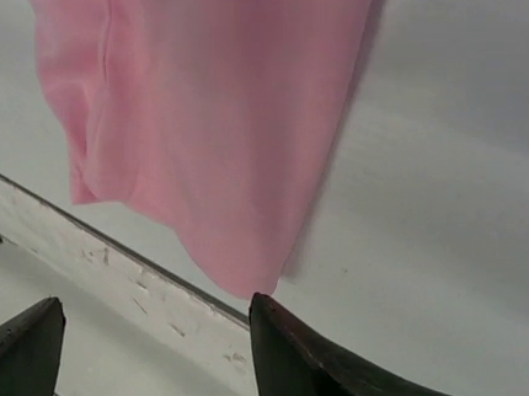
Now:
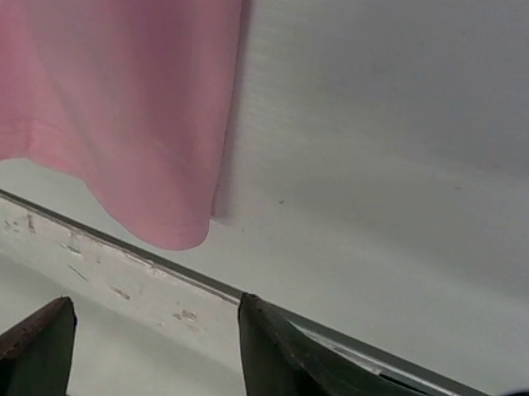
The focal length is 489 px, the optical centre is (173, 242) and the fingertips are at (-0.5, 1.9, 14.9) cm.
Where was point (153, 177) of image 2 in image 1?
[237, 235]
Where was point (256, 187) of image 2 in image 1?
[330, 248]
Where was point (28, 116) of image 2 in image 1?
[135, 170]
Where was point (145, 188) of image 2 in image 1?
[229, 244]
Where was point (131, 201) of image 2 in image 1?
[214, 252]
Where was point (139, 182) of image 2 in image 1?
[225, 238]
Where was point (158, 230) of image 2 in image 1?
[231, 280]
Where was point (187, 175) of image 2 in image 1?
[267, 237]
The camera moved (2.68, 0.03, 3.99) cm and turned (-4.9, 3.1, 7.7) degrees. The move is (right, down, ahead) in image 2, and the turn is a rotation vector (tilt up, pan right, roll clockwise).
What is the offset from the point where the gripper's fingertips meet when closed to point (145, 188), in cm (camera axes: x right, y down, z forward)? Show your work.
Match in image 1: (229, 244)
Lens distortion: small
With the camera's turn undone = (229, 244) rotated by (4.9, -3.1, -7.7) degrees = (200, 197)
Disparity in x = 200 - 145 = 55 px
Pixels from centre = 200 - 173 = 27 px
Depth = (focal length × move right - pixels from centre × move ahead) / disparity = (489 × 2.68 - 27 × 3.99) / 55 = (1310.52 - 107.73) / 55 = 1202.79 / 55 = 21.9 cm
Right of the camera = (x - centre x) × depth / focal length = (145 - 173) × 21.9 / 489 = -1.3 cm
Down from the camera = (y - centre y) × depth / focal length = (188 - 242) × 21.9 / 489 = -2.4 cm
Offset = (right, down, depth) - fingertips = (-1.3, -2.4, 21.9) - (-0.5, 1.9, 14.9) = (-0.8, -4.3, 7.0) cm
Would the fingertips close on that exact spot? no
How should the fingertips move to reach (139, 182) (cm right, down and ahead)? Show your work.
Match in image 1: (225, 238)
Lens distortion: small
With the camera's turn undone = (225, 238) rotated by (4.9, -3.1, -7.7) degrees = (195, 191)
Disparity in x = 195 - 139 = 56 px
Pixels from centre = 195 - 173 = 22 px
Depth = (focal length × move right - pixels from centre × move ahead) / disparity = (489 × 2.68 - 22 × 3.99) / 56 = (1310.52 - 87.78) / 56 = 1222.74 / 56 = 21.8 cm
Right of the camera = (x - centre x) × depth / focal length = (139 - 173) × 21.8 / 489 = -1.5 cm
Down from the camera = (y - centre y) × depth / focal length = (182 - 242) × 21.8 / 489 = -2.7 cm
Offset = (right, down, depth) - fingertips = (-1.5, -2.7, 21.8) - (-0.5, 1.9, 14.9) = (-1.0, -4.6, 6.9) cm
Would the fingertips close on that exact spot? no
